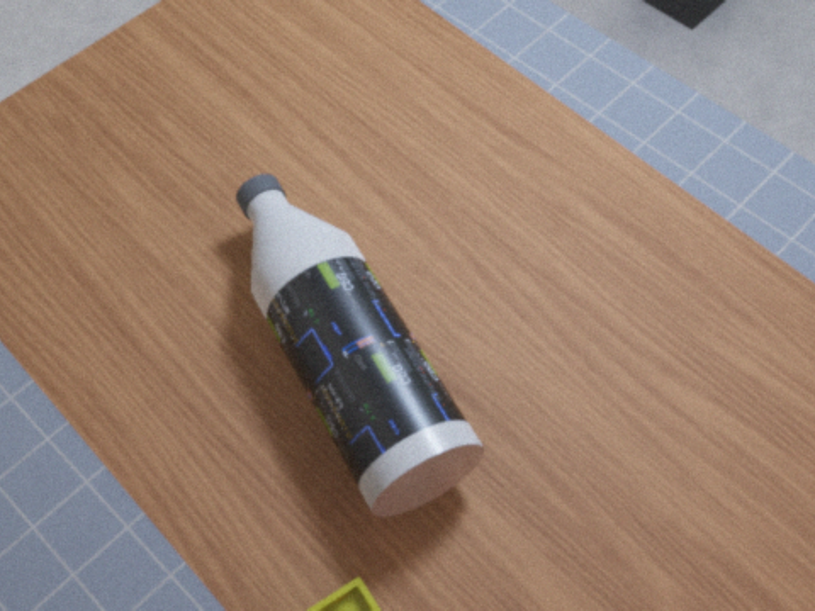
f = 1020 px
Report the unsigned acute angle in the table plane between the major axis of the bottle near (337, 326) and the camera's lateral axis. 61°
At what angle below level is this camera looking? 59°
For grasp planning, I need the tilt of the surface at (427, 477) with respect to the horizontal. 90°
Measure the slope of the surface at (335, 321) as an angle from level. 12°
